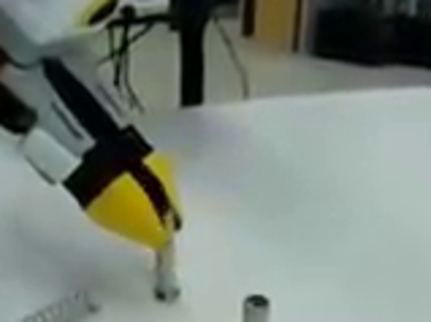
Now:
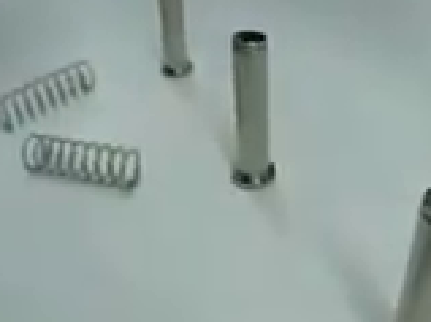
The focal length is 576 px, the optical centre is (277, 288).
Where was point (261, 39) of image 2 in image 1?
[265, 302]
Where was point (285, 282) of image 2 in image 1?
out of view
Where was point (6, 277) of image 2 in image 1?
out of view
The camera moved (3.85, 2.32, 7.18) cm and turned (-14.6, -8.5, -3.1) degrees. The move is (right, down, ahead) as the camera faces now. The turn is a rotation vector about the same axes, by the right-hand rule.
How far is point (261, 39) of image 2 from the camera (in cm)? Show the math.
Same point in image 1: (265, 302)
Lens distortion: too large to triangulate
Estimated depth ~ 17.7 cm
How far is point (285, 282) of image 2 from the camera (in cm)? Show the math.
Same point in image 1: out of view, so can't triangulate
Estimated depth ~ 17.8 cm
